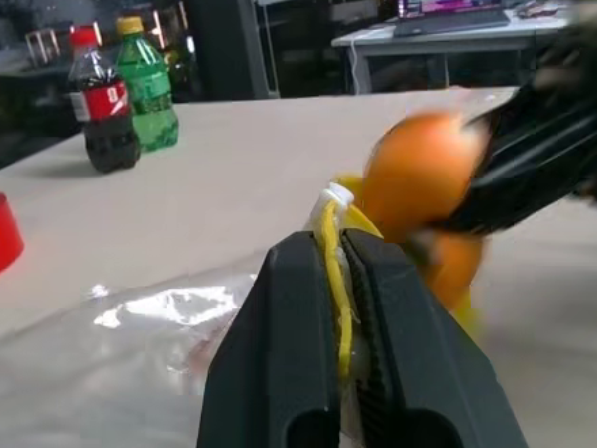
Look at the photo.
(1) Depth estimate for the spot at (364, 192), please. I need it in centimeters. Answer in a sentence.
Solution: The spot at (364, 192) sits about 13.5 cm away.
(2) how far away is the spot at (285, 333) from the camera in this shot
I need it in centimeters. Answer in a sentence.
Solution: Its depth is about 6.7 cm.
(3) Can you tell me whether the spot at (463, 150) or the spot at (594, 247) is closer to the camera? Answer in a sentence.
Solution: The spot at (463, 150) sits closer.
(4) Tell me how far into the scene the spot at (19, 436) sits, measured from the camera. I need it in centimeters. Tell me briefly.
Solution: Maybe 24.6 cm.
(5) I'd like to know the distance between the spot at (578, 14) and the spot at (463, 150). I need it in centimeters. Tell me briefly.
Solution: ~8.4 cm
